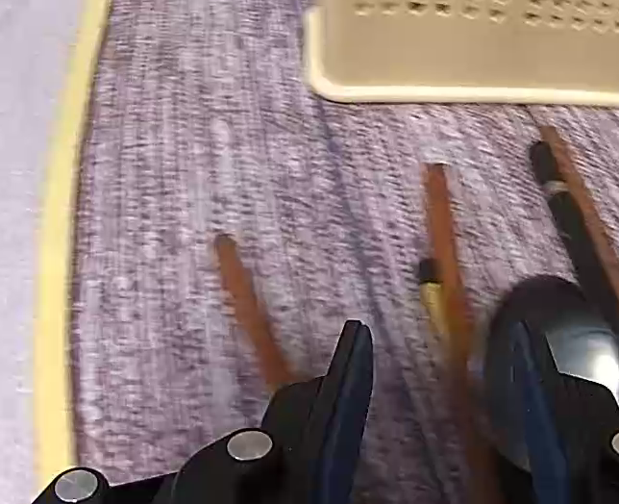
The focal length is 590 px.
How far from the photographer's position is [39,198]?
0.585 feet

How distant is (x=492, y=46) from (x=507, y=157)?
0.128ft

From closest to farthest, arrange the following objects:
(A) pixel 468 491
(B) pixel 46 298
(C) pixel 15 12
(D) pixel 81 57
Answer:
1. (A) pixel 468 491
2. (B) pixel 46 298
3. (D) pixel 81 57
4. (C) pixel 15 12

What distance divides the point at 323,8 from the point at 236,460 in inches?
5.75

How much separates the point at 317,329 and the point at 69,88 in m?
0.135

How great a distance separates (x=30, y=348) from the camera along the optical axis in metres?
0.149

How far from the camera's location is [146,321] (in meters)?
0.155

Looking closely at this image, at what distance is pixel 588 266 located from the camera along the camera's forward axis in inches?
6.28

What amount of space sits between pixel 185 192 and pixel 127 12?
111 mm

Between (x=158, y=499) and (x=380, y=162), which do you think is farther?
(x=380, y=162)

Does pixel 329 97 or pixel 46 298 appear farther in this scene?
pixel 329 97

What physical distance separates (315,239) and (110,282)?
6.1 cm

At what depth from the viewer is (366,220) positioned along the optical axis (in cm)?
17.4

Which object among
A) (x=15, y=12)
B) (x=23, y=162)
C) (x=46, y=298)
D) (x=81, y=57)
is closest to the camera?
(x=46, y=298)

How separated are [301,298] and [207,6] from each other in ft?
0.478

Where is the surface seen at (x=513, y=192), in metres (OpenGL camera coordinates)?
(0.065, 0.019, -0.180)

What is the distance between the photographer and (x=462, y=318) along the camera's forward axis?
6.07 inches

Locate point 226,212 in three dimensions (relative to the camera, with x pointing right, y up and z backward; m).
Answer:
(-0.025, 0.011, -0.176)

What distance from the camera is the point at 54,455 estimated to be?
13.3 cm

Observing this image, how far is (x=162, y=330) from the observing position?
0.505 ft

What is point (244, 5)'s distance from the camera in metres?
0.237

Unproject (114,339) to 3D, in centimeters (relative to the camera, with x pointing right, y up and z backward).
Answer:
(-5.3, -2.4, -15.2)

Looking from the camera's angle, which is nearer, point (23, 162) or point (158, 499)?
point (158, 499)
